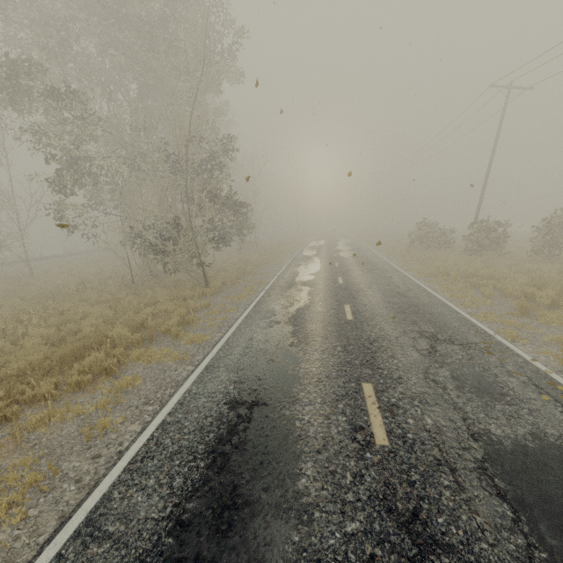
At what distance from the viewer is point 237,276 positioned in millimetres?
17172

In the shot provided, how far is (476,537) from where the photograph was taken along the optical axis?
108 inches

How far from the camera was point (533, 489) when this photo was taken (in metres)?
3.19

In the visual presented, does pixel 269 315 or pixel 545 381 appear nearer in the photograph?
pixel 545 381

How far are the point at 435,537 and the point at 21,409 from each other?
23.9ft

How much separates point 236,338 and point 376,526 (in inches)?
224

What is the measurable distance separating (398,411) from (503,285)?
10456 mm

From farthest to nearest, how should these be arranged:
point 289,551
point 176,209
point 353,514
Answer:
point 176,209
point 353,514
point 289,551

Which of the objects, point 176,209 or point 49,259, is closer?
point 176,209

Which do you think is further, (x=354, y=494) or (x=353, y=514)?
(x=354, y=494)

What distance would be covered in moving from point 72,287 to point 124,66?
11.9m

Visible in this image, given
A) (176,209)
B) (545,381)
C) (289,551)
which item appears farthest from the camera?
(176,209)

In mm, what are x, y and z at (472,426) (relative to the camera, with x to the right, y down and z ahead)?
(2828, 2139, 4160)

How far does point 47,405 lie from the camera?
5.68m

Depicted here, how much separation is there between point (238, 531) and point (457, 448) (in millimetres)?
2964

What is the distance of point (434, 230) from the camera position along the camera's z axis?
24.1 meters

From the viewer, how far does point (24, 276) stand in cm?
2045

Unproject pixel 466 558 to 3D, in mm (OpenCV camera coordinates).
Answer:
(1695, 2532, 2576)

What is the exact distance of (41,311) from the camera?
12094 mm

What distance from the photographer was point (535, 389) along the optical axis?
16.5 feet

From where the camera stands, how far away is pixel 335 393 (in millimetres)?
5090

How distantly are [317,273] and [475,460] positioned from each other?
13.1m
